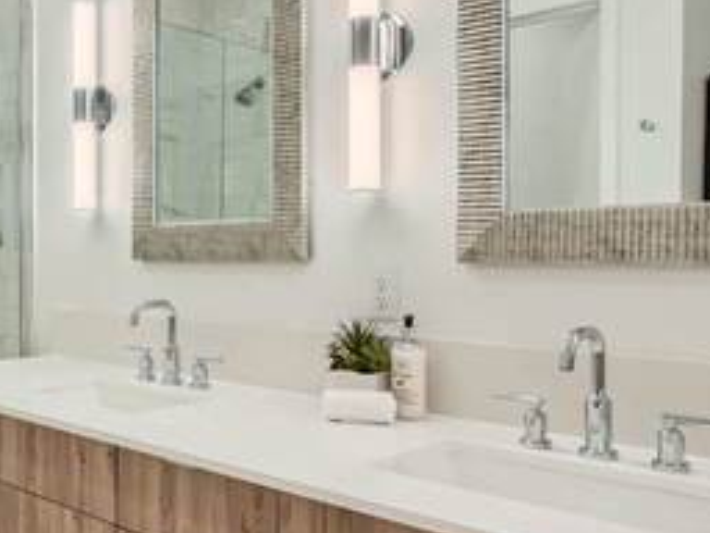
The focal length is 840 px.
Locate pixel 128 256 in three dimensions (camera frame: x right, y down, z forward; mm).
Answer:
(-640, -27, 2314)

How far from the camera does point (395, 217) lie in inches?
70.5

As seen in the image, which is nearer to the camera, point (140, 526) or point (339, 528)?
point (339, 528)

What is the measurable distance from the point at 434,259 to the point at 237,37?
774 mm

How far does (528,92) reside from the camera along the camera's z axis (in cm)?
163

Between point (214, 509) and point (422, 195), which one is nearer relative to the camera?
point (214, 509)

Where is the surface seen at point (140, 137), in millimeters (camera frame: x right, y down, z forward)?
(-593, -357, 2257)

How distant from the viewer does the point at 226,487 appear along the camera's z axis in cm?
132

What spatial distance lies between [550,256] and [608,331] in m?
0.16

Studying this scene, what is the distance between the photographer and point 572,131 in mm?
1585

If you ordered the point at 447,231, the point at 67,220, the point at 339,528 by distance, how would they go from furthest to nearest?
the point at 67,220, the point at 447,231, the point at 339,528

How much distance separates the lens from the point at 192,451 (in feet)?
4.40

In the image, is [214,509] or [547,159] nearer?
[214,509]

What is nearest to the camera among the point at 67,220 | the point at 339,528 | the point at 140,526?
the point at 339,528

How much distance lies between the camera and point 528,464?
1445mm

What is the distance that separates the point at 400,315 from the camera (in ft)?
5.75

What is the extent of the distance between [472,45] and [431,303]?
0.50m

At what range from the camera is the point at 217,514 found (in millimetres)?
1331

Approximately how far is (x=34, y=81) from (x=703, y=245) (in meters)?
1.98

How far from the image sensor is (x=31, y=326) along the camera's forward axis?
8.37 ft

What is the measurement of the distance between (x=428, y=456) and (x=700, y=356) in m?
0.44

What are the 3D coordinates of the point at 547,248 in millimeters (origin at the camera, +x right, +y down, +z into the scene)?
(321, -33, 1583)

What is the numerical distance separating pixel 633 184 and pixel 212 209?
100 cm
